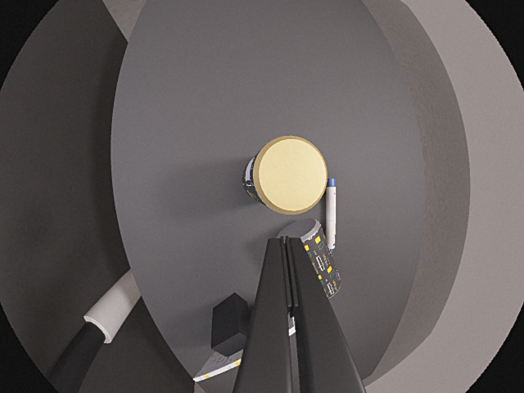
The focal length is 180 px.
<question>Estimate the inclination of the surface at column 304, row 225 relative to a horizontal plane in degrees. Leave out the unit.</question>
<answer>90</answer>
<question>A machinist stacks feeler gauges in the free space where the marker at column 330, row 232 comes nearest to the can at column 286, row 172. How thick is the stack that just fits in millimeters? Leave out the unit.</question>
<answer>66</answer>
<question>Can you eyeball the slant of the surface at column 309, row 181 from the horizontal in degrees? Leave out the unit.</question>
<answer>0</answer>
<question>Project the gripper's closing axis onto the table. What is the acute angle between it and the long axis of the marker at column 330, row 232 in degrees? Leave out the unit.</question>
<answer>87</answer>
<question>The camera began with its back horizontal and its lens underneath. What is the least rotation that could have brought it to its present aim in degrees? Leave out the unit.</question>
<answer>12</answer>
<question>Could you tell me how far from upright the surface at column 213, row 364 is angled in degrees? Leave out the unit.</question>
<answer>27</answer>
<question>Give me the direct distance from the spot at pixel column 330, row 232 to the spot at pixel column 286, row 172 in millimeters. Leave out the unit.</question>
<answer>179</answer>
